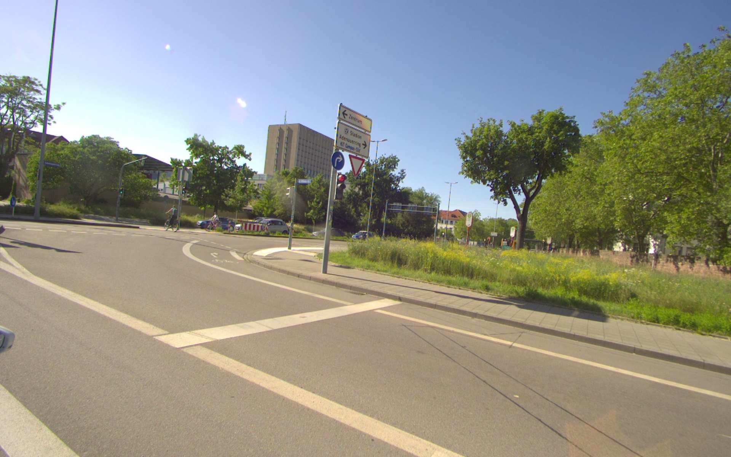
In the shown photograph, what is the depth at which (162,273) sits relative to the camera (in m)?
9.29

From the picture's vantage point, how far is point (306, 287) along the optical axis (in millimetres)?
9899

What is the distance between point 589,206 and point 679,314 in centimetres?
3533

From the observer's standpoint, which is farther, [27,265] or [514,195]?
[514,195]

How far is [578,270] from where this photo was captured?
520 inches

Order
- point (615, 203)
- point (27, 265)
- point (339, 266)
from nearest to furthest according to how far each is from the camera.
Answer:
point (27, 265) → point (339, 266) → point (615, 203)

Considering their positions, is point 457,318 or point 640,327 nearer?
point 457,318

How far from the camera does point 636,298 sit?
36.6 feet

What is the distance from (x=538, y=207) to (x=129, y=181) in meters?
55.8

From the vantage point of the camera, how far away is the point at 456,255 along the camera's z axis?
14034 mm

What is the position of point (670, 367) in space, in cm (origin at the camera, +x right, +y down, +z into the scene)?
(521, 213, 646)

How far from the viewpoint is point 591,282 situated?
11.7 m

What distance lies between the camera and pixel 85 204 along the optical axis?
4133 cm

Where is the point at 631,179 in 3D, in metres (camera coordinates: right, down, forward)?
(22.49, -4.84, 31.93)

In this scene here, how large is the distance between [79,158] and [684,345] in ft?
151

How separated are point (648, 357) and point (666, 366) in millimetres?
433

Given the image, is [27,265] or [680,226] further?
[680,226]

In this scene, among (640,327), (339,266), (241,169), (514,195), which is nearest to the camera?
(640,327)

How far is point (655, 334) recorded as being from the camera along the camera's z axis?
328 inches

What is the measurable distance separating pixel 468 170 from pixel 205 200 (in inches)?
1505

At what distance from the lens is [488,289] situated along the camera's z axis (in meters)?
11.6

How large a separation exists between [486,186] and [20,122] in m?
65.3

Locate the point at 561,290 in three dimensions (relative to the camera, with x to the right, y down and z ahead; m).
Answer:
(5.84, 1.49, 11.31)
